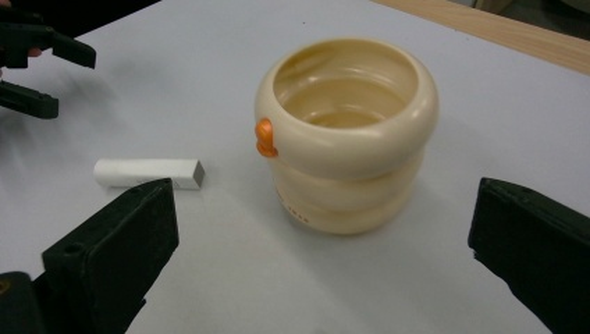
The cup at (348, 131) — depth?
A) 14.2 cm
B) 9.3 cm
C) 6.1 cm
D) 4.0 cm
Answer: A
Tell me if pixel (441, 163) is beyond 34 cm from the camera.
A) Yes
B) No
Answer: B
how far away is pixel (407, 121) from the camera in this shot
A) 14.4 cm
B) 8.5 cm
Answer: A
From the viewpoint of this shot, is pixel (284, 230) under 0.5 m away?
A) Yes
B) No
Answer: A
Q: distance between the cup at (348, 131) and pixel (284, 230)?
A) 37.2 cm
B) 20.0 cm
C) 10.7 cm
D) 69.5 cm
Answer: C
